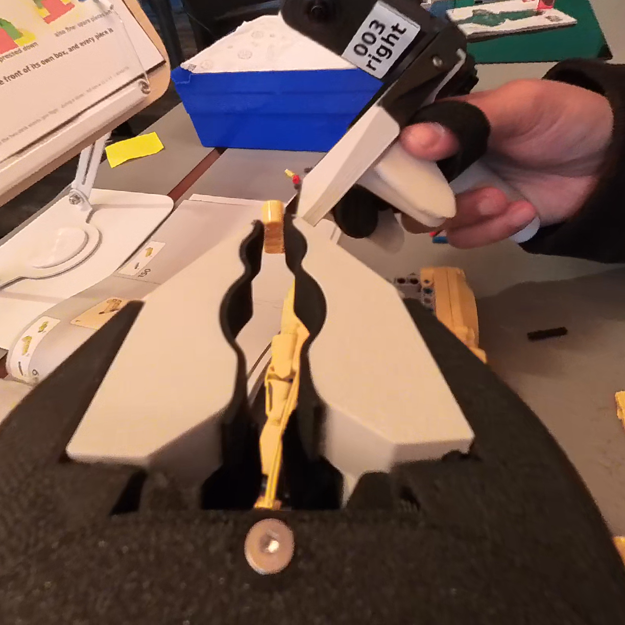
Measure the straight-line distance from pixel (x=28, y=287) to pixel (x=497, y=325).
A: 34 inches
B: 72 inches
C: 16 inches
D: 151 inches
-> C
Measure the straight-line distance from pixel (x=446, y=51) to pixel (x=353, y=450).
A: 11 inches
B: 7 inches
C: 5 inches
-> B
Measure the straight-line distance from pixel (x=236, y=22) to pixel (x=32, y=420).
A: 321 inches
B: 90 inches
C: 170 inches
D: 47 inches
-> D
